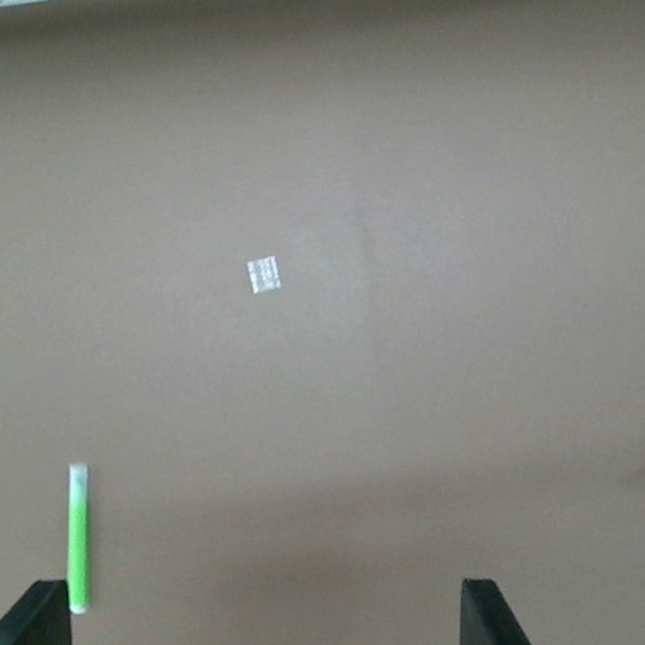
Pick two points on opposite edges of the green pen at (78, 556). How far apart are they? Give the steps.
Actual span ~ 14.3 cm
Opposite edges: (78, 463), (78, 613)
Apparent span = 613 - 463 = 150 px
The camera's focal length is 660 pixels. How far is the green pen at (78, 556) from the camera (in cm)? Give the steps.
Depth = focal length * actual span / apparent span = 660 * 14.3 / 150 = 62.9 cm
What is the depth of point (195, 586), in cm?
60.0
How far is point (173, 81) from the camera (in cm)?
60.0
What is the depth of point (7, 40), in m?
0.605
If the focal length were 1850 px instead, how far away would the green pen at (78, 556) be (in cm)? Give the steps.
Depth = focal length * actual span / apparent span = 1850 * 14.3 / 150 = 176.4 cm
